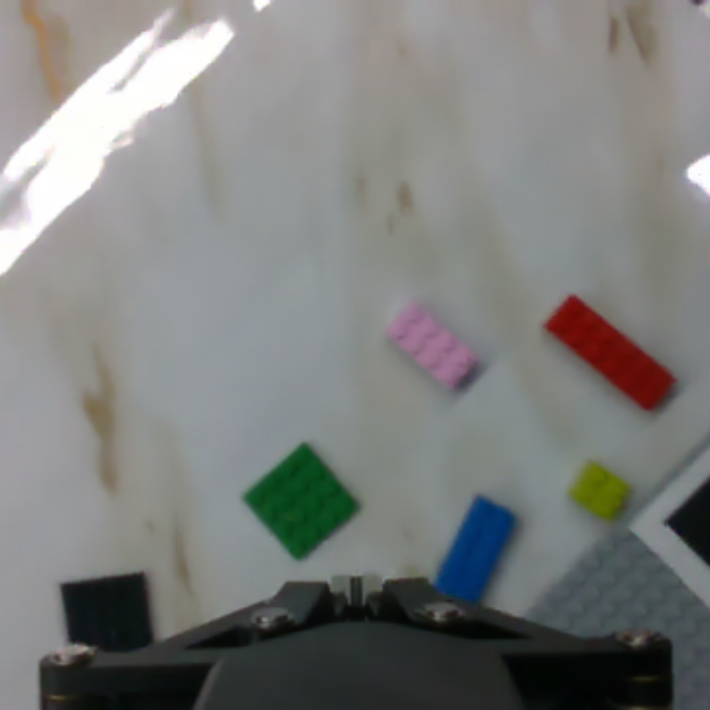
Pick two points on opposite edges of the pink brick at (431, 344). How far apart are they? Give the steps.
True size ~ 3.3 cm
Edges: (399, 315), (465, 375)
Size in pixels = sqrt((465 - 399)**2 + (375 - 315)**2) = 89 px
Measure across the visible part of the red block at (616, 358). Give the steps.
True size ~ 4.9 cm
Edges: (558, 310), (663, 396)
Size in pixels = sqrt((663 - 558)**2 + (396 - 310)**2) = 136 px
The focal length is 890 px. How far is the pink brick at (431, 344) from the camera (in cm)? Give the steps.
Distance = focal length * true size / size in pixels = 890 * 3.3 / 89 = 33.0 cm
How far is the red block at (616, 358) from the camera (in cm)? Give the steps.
Distance = focal length * true size / size in pixels = 890 * 4.9 / 136 = 32.1 cm
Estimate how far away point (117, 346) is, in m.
0.343
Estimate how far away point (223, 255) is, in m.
0.341
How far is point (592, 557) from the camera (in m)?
0.331
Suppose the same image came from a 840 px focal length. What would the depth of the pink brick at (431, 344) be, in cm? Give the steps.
Distance = focal length * true size / size in pixels = 840 * 3.3 / 89 = 31.1 cm
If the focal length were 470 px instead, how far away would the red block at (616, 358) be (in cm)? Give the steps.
Distance = focal length * true size / size in pixels = 470 * 4.9 / 136 = 16.9 cm
